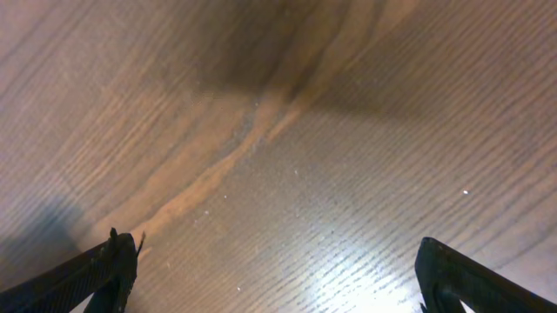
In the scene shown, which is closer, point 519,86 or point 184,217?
point 519,86

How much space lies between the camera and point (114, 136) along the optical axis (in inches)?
9.62

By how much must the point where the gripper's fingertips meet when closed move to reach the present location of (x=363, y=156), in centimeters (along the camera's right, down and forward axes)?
(6.2, -3.4, 10.4)

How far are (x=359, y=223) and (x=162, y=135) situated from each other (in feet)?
0.56

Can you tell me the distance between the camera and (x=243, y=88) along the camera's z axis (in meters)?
0.21

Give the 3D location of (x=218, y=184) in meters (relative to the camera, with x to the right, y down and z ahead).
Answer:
(-0.045, 0.024, 0.225)

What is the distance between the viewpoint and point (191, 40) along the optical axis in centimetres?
22.2

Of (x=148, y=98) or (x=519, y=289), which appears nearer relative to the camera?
(x=519, y=289)

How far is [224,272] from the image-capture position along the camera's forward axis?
22.9 centimetres

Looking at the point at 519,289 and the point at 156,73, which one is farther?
the point at 156,73

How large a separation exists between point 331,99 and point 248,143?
0.07 metres

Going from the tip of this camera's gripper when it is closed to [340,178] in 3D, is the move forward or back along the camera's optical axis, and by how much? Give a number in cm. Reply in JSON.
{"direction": "forward", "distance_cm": 10.8}

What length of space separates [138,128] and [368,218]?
0.20 metres

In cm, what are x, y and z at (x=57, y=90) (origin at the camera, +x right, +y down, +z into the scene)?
(-19.9, -5.9, 25.5)

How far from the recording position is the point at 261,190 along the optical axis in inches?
8.56

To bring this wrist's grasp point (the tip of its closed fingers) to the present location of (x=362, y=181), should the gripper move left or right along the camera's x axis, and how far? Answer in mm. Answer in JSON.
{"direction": "right", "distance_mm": 61}

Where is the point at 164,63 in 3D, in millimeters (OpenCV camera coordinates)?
(-91, -75, 229)

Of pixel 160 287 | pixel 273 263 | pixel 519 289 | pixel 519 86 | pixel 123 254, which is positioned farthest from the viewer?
pixel 160 287

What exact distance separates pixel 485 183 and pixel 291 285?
0.501 feet

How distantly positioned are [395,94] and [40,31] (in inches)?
12.25

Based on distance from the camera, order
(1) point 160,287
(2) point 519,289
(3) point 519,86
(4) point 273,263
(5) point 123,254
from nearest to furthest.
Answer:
(2) point 519,289, (5) point 123,254, (3) point 519,86, (4) point 273,263, (1) point 160,287

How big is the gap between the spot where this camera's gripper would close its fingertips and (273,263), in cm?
13.4

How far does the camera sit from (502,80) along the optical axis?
17.6cm

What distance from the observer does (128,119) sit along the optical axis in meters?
0.24

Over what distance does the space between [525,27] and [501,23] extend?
1.3cm

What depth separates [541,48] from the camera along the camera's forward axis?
17.0 cm

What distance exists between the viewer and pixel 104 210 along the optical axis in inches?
9.94
